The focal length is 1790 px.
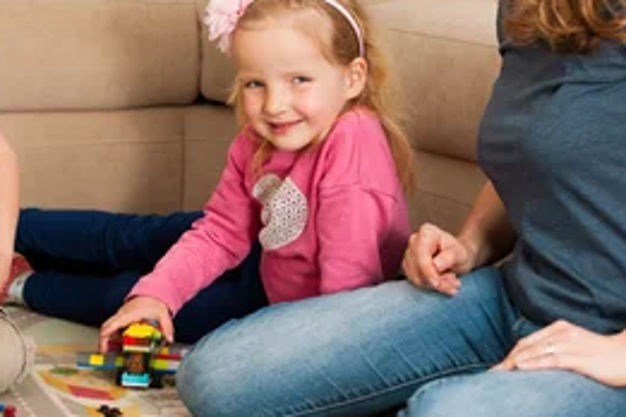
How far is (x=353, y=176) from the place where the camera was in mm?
2250

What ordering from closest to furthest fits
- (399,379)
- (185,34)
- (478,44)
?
(399,379) < (478,44) < (185,34)

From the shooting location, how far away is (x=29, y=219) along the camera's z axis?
2.77 m

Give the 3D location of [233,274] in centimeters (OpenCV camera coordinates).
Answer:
(-11, 9, 254)

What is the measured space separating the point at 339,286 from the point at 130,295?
28 centimetres

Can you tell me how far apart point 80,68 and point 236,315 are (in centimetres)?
55

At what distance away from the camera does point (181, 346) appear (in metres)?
2.55

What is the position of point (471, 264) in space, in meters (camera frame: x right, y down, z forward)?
(0.19, 0.07, 2.19)

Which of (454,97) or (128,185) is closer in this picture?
(454,97)

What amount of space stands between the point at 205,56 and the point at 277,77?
2.32 feet

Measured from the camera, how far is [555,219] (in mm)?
1978

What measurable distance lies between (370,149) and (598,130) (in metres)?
0.42

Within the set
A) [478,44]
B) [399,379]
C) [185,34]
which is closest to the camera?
[399,379]

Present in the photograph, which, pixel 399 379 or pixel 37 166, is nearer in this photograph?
pixel 399 379

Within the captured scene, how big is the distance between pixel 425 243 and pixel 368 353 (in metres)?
0.15

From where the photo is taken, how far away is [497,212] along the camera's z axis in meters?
2.22

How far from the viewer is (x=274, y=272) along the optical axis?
2366 millimetres

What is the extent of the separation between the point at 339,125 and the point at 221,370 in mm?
368

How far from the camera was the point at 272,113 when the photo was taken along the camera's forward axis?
225 cm

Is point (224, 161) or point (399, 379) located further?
point (224, 161)

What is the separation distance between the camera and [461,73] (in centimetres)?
248

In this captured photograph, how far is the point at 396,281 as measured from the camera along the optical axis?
217 centimetres

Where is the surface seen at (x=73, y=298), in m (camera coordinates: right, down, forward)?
(-0.35, 0.13, 2.63)
